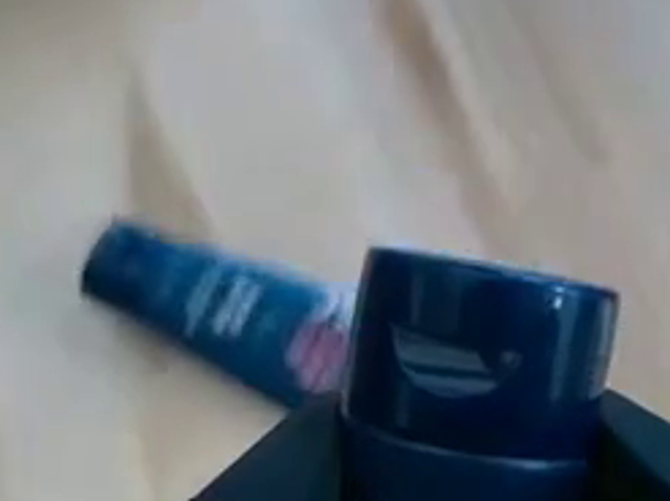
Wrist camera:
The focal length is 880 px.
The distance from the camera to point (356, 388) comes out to 92 mm.
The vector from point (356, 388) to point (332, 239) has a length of 197 mm.
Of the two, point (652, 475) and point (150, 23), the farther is point (150, 23).
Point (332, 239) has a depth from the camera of 287 mm.
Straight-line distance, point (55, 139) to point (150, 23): 54 mm.
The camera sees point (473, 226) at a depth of 283 mm.
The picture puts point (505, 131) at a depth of 292 mm.
